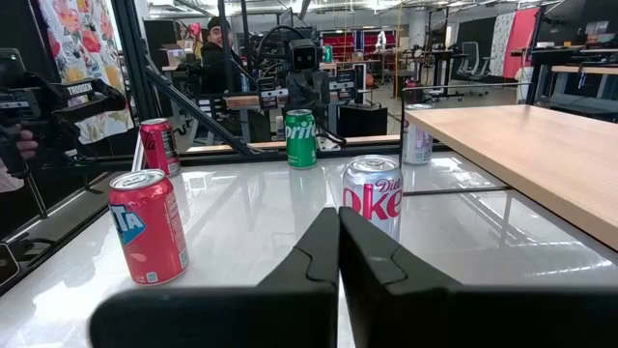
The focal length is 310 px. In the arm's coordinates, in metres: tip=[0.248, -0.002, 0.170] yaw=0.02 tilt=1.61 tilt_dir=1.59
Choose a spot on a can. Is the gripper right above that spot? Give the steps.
Can: pixel (373, 197)
Spot straight below the gripper: below the picture
Gap right in the picture ≈ 0.054 m
Gap up in the picture ≈ 0.205 m
Picture right, in the arm's axes = (cos(yaw), sin(yaw)) = (cos(0.02), sin(0.02)) = (1.000, 0.020)
Picture up, in the arm's axes = (-sin(yaw), cos(yaw)) = (-0.020, 1.000)
Move = gap right × picture right + gap up × picture up = 0.054 × (1.000, 0.020) + 0.205 × (-0.020, 1.000) = (0.050, 0.206) m
Goal = tip + move = (0.248, -0.002) + (0.050, 0.206) = (0.298, 0.204) m
Length of the move = √(0.050² + 0.206²) = 0.212 m
Lined up (within 0.02 m)? 0.212 ≥ 0.02, so no
